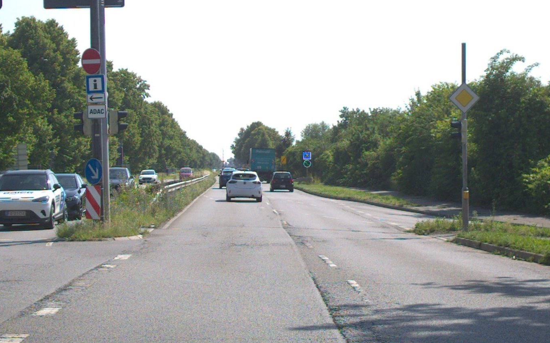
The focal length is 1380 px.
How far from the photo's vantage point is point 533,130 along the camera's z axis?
5753cm

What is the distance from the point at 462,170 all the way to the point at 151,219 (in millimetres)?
33692

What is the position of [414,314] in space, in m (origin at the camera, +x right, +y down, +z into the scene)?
(1.39, 1.42, 13.82)

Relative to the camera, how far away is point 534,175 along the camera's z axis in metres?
55.8

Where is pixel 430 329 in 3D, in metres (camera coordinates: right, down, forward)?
(1.41, 1.43, 12.57)

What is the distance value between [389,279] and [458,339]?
6270 millimetres

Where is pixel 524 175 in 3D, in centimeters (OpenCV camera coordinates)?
(1040, 16, 5795)

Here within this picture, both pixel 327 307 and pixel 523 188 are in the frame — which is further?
pixel 523 188

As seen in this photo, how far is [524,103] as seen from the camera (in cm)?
5818

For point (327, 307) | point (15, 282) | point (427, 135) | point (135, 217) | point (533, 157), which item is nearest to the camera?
point (327, 307)

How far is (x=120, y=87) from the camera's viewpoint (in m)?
31.0

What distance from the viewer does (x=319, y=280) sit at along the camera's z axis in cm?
1795

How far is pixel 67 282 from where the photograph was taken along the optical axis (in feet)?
58.6

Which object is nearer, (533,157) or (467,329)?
(467,329)

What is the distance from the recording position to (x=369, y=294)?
1597cm

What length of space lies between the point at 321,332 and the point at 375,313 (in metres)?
1.76

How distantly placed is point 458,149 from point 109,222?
40.9 meters

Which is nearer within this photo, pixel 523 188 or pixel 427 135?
pixel 523 188

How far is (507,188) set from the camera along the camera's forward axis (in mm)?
59273

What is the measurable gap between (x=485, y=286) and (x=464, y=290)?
66 centimetres

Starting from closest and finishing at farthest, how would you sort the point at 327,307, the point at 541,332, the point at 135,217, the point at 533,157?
the point at 541,332 < the point at 327,307 < the point at 135,217 < the point at 533,157

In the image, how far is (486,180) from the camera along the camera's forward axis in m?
62.9

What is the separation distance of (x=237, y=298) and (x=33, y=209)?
21.8m
